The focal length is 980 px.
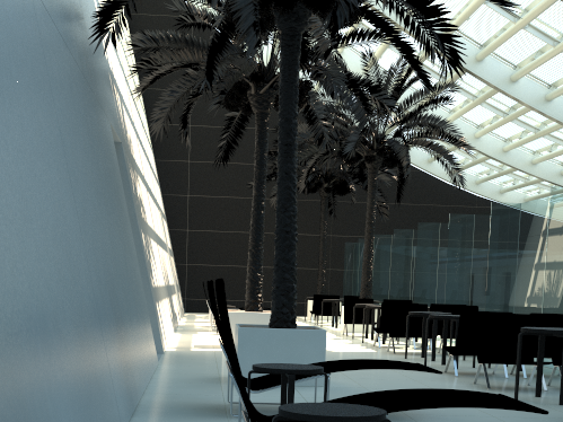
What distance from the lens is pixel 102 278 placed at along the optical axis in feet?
26.2

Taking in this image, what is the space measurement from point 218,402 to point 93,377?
332 cm

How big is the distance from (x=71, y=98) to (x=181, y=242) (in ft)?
90.6

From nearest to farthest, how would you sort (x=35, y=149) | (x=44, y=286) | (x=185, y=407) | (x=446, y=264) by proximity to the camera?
1. (x=44, y=286)
2. (x=35, y=149)
3. (x=185, y=407)
4. (x=446, y=264)

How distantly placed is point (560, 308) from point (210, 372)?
528 cm

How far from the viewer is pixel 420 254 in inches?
894

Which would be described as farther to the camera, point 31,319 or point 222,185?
point 222,185

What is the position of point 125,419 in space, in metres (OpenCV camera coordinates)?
(-1.21, 1.60, 7.48)

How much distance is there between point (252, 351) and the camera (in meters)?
11.0

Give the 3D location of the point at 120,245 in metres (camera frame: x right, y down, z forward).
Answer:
(-1.74, 0.37, 10.70)

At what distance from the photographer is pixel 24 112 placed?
18.4ft

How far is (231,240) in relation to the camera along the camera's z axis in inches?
1427

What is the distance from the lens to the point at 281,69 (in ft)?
38.9

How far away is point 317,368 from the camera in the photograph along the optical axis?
744 cm

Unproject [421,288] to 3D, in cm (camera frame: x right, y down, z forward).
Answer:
(320, 176, 2266)

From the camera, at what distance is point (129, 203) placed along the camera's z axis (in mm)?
15369

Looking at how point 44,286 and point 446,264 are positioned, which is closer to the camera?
point 44,286

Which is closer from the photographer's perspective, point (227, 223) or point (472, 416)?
point (472, 416)

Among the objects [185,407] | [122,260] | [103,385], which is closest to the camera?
[103,385]

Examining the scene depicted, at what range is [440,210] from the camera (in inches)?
1455

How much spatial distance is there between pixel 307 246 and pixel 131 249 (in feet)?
79.3

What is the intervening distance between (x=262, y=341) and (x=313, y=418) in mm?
6323

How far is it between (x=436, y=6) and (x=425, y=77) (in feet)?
5.80
